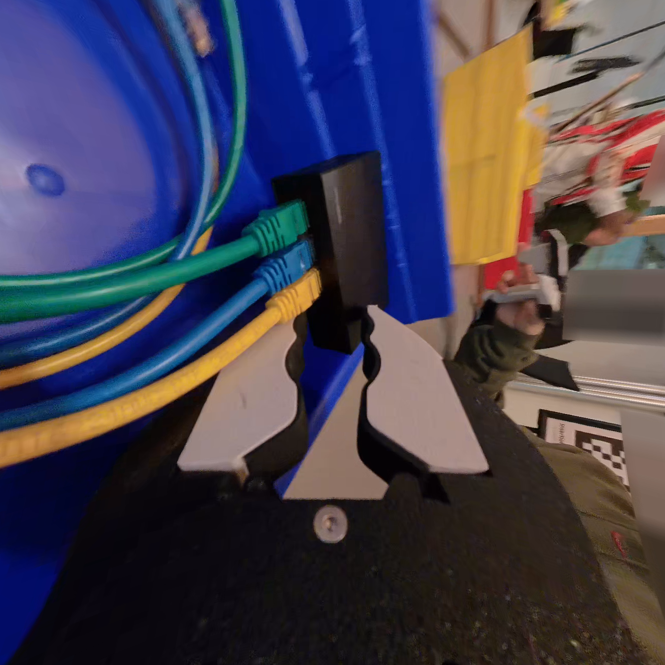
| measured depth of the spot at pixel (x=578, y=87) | 3507 mm |
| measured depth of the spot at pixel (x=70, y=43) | 99 mm |
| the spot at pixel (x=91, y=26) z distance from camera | 103 mm |
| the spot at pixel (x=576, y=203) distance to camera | 2111 mm |
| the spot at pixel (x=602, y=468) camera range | 519 mm |
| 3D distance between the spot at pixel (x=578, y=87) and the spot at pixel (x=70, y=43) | 5533 mm |
